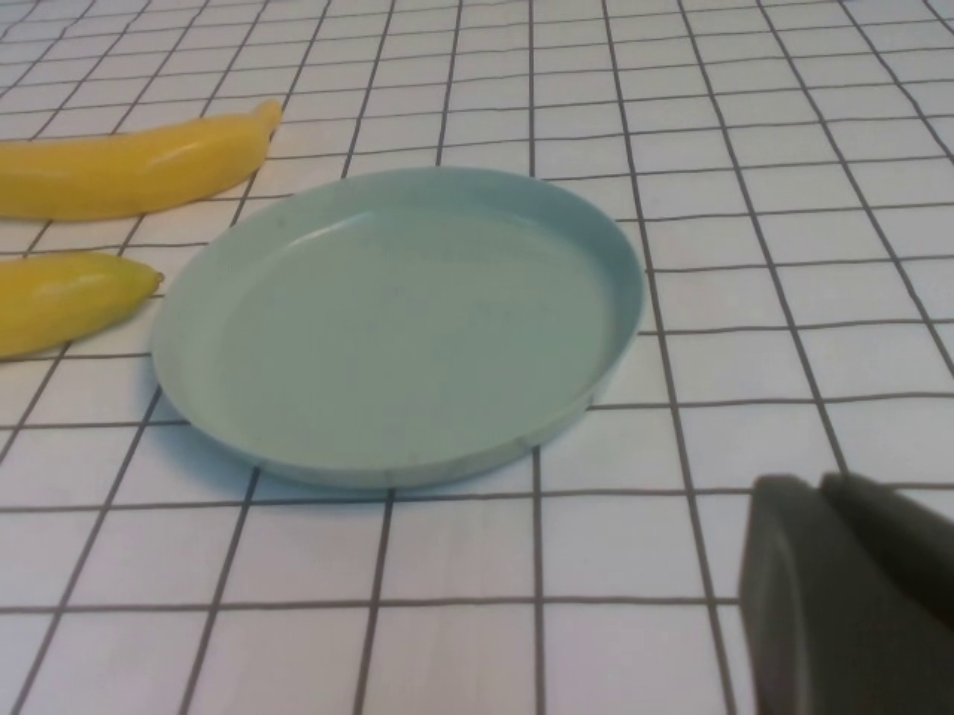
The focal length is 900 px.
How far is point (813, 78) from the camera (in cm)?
51.2
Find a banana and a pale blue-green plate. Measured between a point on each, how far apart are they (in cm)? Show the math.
Banana: at (154, 170), depth ≈ 44.6 cm
Pale blue-green plate: at (395, 328), depth ≈ 37.0 cm
Gap in the image plane ≈ 14.8 cm
Depth gap = 44.6 - 37.0 = 7.6 cm
Straight-line distance = √(gap in the image plane² + depth gap²) = √(14.8² + 7.6²) = 16.6 cm
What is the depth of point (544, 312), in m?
0.369
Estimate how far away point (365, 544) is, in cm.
29.0
